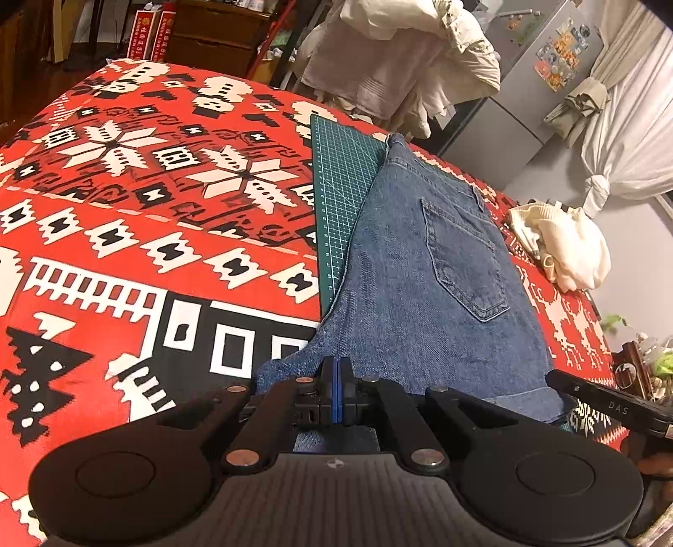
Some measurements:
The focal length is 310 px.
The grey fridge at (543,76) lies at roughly 103 cm from the camera.
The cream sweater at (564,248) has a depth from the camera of 41 cm.
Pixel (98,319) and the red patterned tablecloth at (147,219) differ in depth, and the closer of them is pixel (98,319).
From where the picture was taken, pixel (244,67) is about 121 cm away.
